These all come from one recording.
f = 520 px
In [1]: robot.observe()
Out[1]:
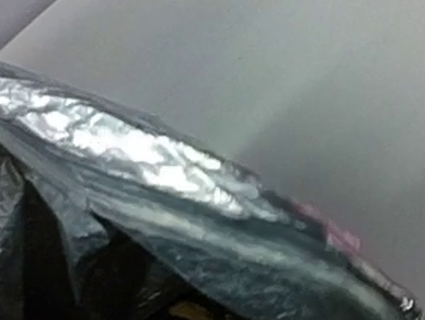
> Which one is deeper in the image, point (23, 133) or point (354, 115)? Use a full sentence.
Measured from the camera, the farther of point (354, 115) and point (23, 133) is point (354, 115).
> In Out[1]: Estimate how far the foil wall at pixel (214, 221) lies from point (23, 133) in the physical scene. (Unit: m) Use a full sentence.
Point (23, 133) and the foil wall at pixel (214, 221) sit about 0.049 metres from each other.
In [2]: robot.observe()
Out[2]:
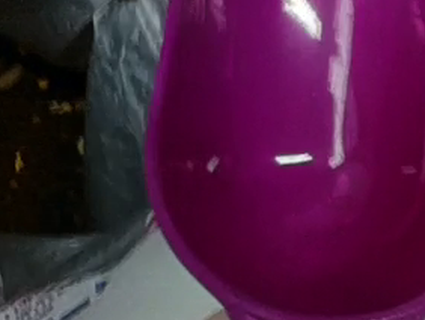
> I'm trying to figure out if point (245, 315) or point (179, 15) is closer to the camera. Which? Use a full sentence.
When point (245, 315) and point (179, 15) are compared by distance to the camera, the closer is point (245, 315).
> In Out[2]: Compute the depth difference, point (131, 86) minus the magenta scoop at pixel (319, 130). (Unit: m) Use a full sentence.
Point (131, 86) is more remote from the camera than the magenta scoop at pixel (319, 130) by 0.136 metres.
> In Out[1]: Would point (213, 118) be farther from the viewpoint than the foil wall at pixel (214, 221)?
yes
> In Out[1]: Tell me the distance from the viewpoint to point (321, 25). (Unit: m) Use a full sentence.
Measured from the camera, point (321, 25) is 0.469 metres away.
